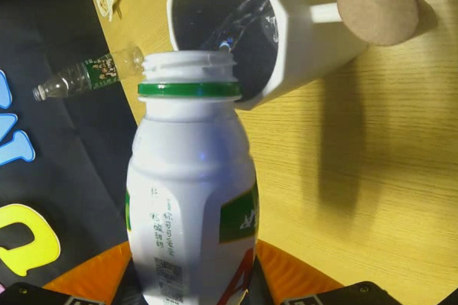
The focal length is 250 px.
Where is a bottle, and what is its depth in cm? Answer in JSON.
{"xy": [192, 187], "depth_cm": 7.9}
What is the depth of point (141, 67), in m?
0.428
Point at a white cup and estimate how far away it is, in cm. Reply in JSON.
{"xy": [297, 8], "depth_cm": 8.1}
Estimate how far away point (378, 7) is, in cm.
4.6
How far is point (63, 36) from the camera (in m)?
0.675
